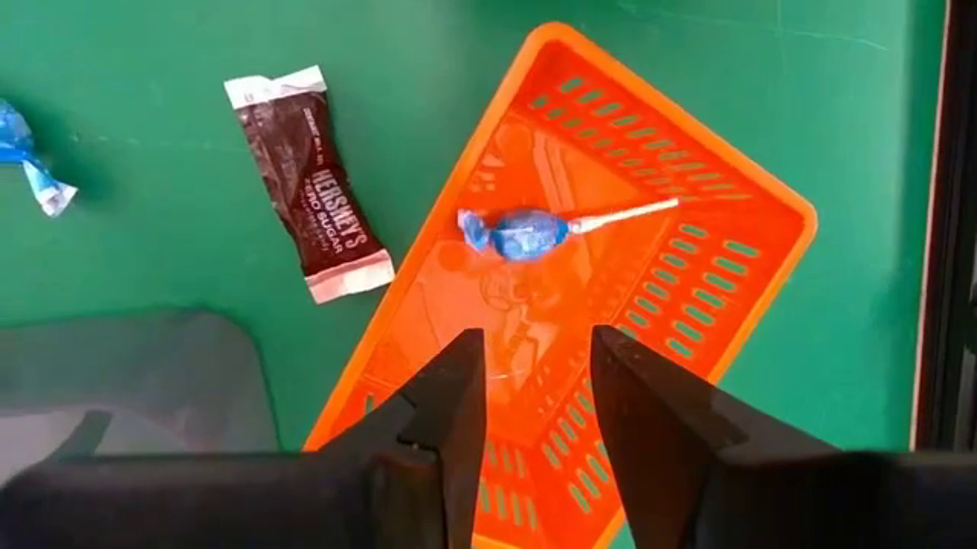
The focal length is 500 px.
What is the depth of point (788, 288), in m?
0.236
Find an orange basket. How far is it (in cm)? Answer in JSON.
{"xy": [585, 147], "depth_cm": 19.2}
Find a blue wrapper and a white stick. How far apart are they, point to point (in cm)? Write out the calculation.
Blue wrapper: at (530, 231), depth ~ 18.3 cm
White stick: at (585, 223), depth ~ 20.1 cm
Gap in the image plane ~ 2.4 cm
Depth gap = 20.1 - 18.3 = 1.8 cm
Total distance = sqrt(gap in the image plane**2 + depth gap**2) = sqrt(2.4**2 + 1.8**2) = 3.0 cm
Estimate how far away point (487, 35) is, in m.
0.180
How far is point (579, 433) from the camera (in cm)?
21.0
